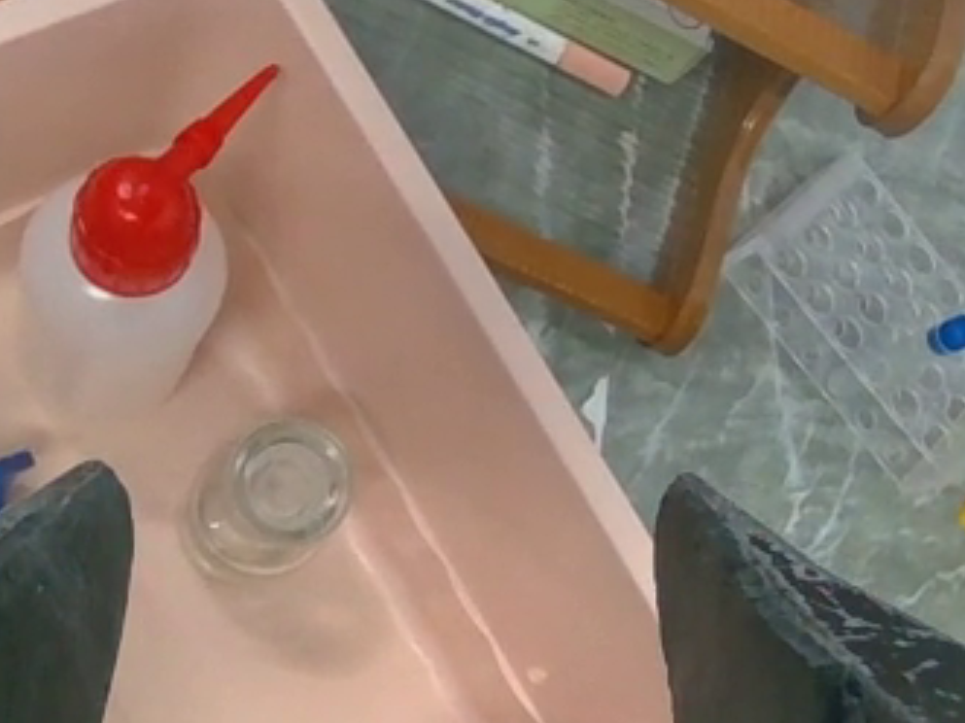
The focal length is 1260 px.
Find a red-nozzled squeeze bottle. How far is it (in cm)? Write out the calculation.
Pixel: (123, 266)
Endpoints: (35, 211), (225, 256)
Size in the image = sqrt((225 - 35)^2 + (256 - 211)^2) = 195 px
True size ≈ 5.4 cm
Distance = focal length * true size / size in the image = 1260 * 5.4 / 195 = 34.9 cm
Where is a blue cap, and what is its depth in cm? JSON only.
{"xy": [957, 333], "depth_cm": 47.9}
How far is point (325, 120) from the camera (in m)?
0.364
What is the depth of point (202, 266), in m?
0.360
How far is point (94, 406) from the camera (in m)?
0.420
